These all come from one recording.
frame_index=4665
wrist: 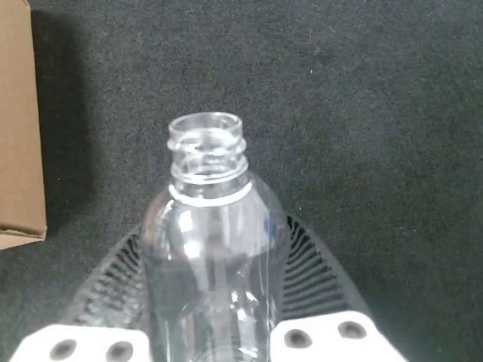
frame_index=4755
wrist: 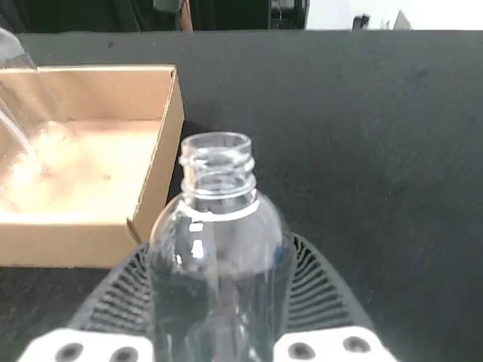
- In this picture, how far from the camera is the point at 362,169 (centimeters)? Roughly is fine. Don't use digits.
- twenty-seven centimetres
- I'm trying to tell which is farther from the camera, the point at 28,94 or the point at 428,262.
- the point at 28,94
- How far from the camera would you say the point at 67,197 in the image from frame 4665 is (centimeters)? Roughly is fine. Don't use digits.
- eighteen centimetres
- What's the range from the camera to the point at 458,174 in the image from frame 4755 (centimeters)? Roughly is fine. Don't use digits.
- twenty-six centimetres
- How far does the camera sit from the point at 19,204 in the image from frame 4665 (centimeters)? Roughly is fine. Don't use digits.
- sixteen centimetres
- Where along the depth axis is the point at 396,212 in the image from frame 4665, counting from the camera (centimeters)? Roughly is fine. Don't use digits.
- seventeen centimetres
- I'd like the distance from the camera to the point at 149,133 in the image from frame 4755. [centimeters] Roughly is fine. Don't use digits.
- thirty-three centimetres
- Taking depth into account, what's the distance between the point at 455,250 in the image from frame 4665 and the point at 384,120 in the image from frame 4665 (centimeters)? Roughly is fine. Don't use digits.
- seven centimetres
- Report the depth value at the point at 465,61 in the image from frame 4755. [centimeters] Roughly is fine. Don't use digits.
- thirty-seven centimetres
